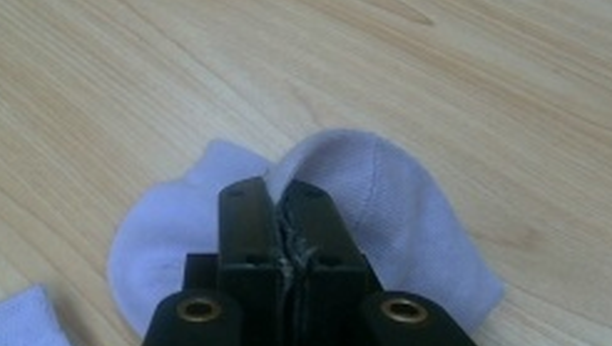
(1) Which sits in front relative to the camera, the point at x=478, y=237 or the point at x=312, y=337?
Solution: For the point at x=478, y=237 versus the point at x=312, y=337, closer to the camera is the point at x=312, y=337.
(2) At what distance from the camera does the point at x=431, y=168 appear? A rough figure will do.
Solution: The distance between the camera and the point at x=431, y=168 comes out to 20 cm.
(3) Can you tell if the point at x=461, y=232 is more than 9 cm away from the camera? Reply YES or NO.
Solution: YES
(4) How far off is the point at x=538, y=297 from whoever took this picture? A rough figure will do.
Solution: From the lens, the point at x=538, y=297 is about 17 cm away.
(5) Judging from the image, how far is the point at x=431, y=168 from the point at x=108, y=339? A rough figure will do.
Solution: The point at x=431, y=168 and the point at x=108, y=339 are 12 cm apart.
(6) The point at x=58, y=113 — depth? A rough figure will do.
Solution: The point at x=58, y=113 lies at roughly 20 cm from the camera.
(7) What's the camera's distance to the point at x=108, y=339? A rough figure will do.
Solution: The point at x=108, y=339 appears at a camera distance of 16 cm.
